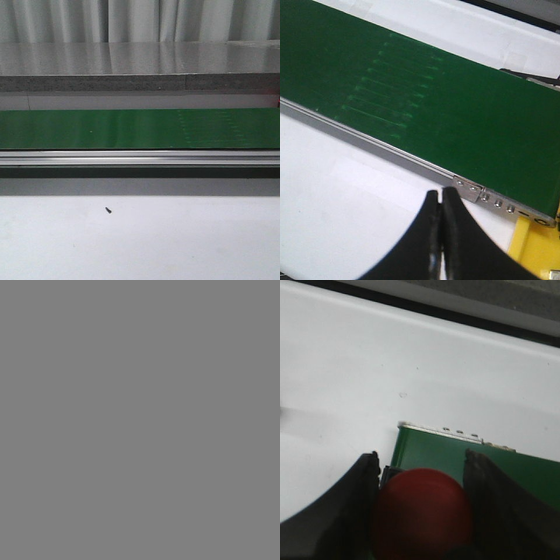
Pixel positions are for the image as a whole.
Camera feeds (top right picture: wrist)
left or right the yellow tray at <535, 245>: right
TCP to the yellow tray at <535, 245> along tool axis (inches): 6.8
